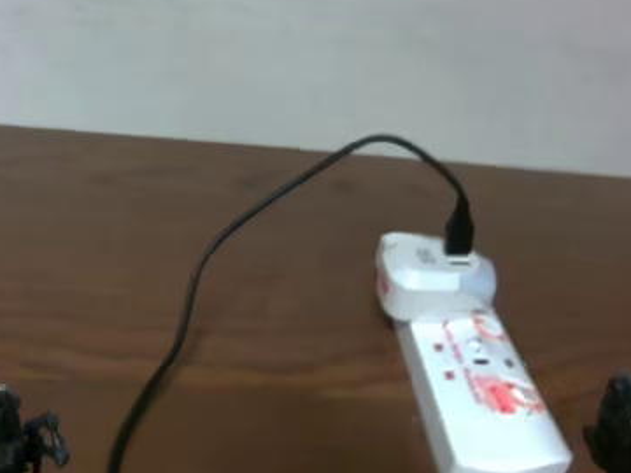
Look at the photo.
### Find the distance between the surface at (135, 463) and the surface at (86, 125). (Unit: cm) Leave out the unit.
42.7

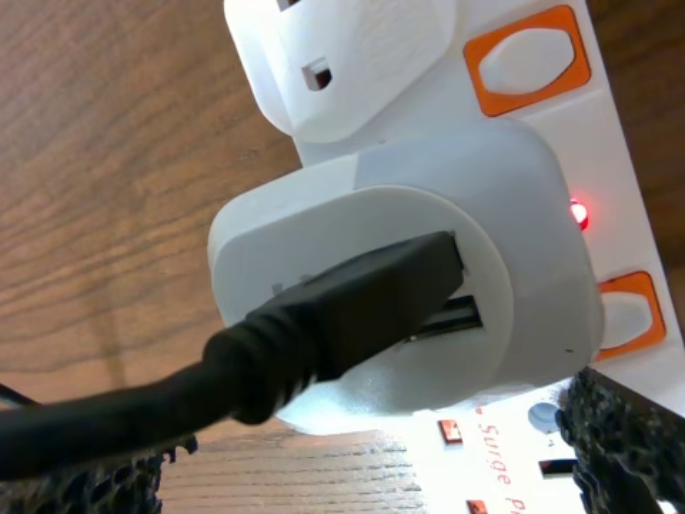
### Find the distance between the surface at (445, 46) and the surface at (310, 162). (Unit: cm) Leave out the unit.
3.8

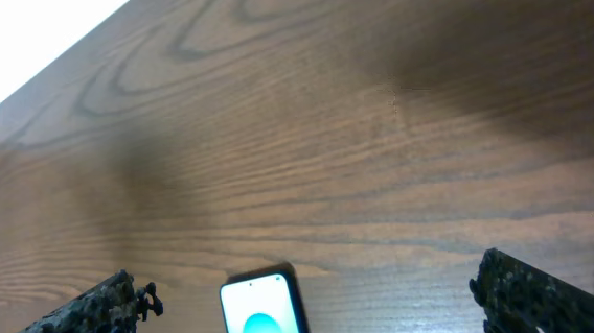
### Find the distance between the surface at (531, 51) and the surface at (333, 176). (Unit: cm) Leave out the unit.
14.7

